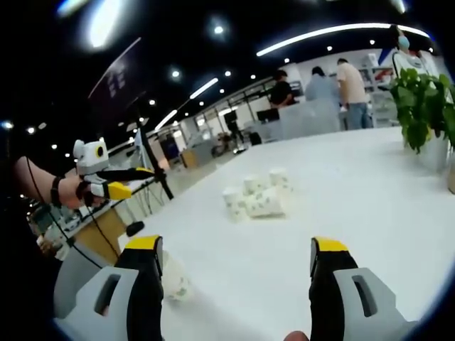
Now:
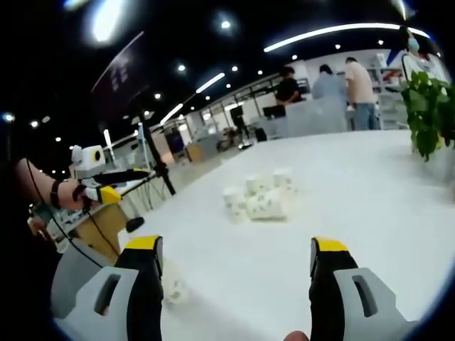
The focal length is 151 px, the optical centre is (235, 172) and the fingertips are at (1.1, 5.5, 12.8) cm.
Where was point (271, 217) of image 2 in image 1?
[270, 213]
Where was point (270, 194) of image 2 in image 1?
[268, 192]
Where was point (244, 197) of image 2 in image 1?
[243, 196]
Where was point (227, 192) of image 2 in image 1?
[226, 192]
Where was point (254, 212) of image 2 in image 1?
[254, 209]
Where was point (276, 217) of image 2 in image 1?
[275, 213]
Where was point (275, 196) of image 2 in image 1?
[273, 194]
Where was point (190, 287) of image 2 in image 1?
[194, 285]
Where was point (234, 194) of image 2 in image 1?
[233, 193]
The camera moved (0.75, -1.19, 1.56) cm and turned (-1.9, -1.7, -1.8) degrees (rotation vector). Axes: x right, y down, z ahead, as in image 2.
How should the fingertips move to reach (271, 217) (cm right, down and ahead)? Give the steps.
In image 1: (270, 213)
Lens distortion: small
Corrected for the turn = (270, 213) rotated by (1.9, 1.7, 1.8) degrees = (273, 209)
Parallax in y = 209 - 217 = -8 px, too small to triangulate
Depth by eye ≈ 32.6 cm
Right of the camera ≈ 8.4 cm
Down from the camera ≈ 10.1 cm
Offset = (right, down, depth) - fingertips = (8.4, 10.1, 32.6) - (1.1, 5.5, 12.8) = (7.3, 4.6, 19.8) cm
Between the fingers? no
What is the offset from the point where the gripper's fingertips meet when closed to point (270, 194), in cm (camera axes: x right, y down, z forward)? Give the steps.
In image 1: (268, 192)
Lens distortion: small
Corrected for the turn = (268, 192) rotated by (1.9, 1.7, 1.8) degrees = (272, 188)
Parallax in y = 188 - 194 = -6 px, too small to triangulate
Depth by eye ≈ 32.8 cm
Right of the camera ≈ 7.9 cm
Down from the camera ≈ 4.8 cm
Offset = (right, down, depth) - fingertips = (7.9, 4.8, 32.8) - (1.1, 5.5, 12.8) = (6.8, -0.7, 20.0) cm
Between the fingers? no
